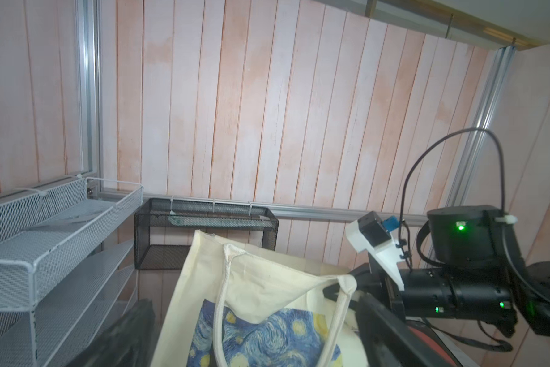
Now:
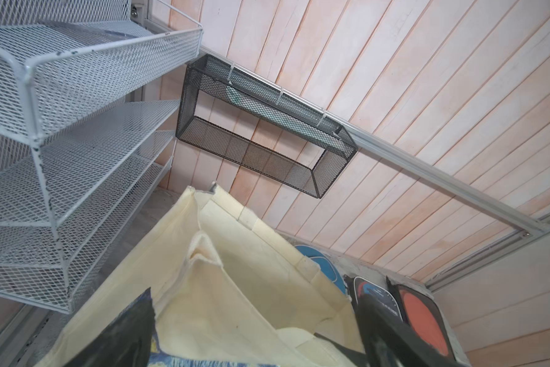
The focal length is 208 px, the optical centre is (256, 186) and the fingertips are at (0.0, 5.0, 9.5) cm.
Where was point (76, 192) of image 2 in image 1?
[54, 341]
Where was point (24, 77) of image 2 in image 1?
[33, 270]
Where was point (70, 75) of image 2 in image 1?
[56, 257]
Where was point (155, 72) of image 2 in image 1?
[111, 229]
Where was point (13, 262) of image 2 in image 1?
out of view
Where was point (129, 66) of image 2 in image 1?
[90, 236]
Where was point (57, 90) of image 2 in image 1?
[47, 269]
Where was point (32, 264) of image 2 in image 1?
out of view
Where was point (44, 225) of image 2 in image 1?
out of view
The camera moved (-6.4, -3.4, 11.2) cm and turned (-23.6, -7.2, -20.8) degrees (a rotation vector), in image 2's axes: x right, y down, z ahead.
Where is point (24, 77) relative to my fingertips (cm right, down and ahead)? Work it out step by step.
In image 1: (33, 270)
Lens distortion: small
With the camera's turn undone = (33, 270) rotated by (23.6, 7.2, 20.8) degrees = (84, 108)
Shift in x = 84 - 24 = 60 px
Pixels from centre = 84 - 256 = -172 px
Depth = (focal length · move right - pixels from centre · move ahead) / shift = (208 · (-6.4) - (-172) · 11.2) / 60 = (-1331.2 - (-1926.4)) / 60 = 595.2 / 60 = 9.9 cm
Right of the camera ≈ -11.1 cm
Down from the camera ≈ -5.0 cm
From the fingertips = (right, down, depth) - fingertips = (-11.1, -5.0, 9.9) - (0.0, 5.0, 9.5) = (-11.1, -10.0, 0.4) cm
Would the fingertips close on that exact spot? no
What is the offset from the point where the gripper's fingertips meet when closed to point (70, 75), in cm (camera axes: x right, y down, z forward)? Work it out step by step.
In image 1: (56, 257)
Lens distortion: small
With the camera's turn undone = (56, 257) rotated by (23.6, 7.2, 20.8) degrees = (102, 104)
Shift in x = 102 - 70 = 32 px
Pixels from centre = 102 - 256 = -154 px
Depth = (focal length · move right - pixels from centre · move ahead) / shift = (208 · (-6.4) - (-154) · 11.2) / 32 = (-1331.2 - (-1724.8)) / 32 = 393.6 / 32 = 12.3 cm
Right of the camera ≈ -11.0 cm
Down from the camera ≈ -6.2 cm
From the fingertips = (right, down, depth) - fingertips = (-11.0, -6.2, 12.3) - (0.0, 5.0, 9.5) = (-11.0, -11.2, 2.8) cm
Would the fingertips close on that exact spot? no
